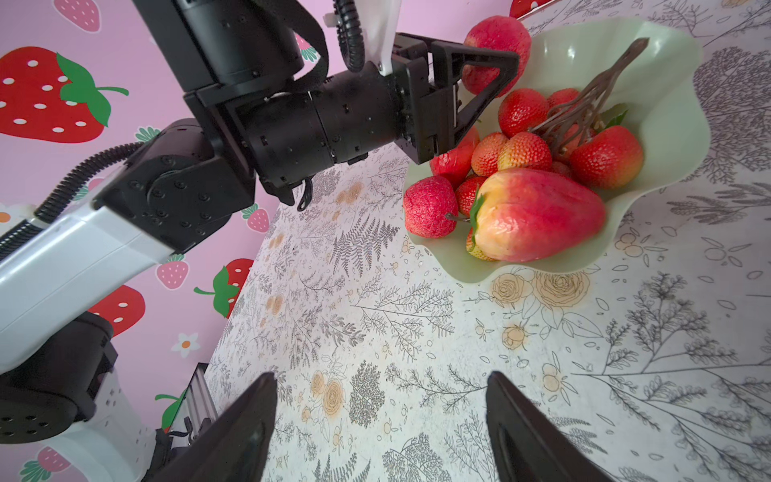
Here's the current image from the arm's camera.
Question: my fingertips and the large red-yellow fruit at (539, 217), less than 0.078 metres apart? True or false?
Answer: False.

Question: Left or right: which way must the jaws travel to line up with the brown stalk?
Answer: Relative to my fingers, the brown stalk is on my right.

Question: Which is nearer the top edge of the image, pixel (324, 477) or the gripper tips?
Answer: The gripper tips are nearer the top of the image than pixel (324, 477).

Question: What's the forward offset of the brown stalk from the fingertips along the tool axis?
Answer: For the fingertips to be even with the brown stalk, the arm must advance 0.141 metres.

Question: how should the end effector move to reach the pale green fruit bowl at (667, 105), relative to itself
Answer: Using the gripper's own axes, the move from the fingertips to the pale green fruit bowl is 0.179 metres to the right, 0.079 metres up and 0.119 metres forward.

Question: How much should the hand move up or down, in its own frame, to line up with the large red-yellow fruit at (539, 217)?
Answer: The gripper's vertical error to the large red-yellow fruit at (539, 217), expressed in its own frame, is 0.025 metres up.

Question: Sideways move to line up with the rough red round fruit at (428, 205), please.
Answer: The sideways correction needed to align the end effector with the rough red round fruit at (428, 205) is 0.043 metres to the right.

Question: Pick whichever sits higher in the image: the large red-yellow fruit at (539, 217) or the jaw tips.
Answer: The large red-yellow fruit at (539, 217) is higher in the image.

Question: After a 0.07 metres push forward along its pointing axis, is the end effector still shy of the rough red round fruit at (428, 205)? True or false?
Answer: True.

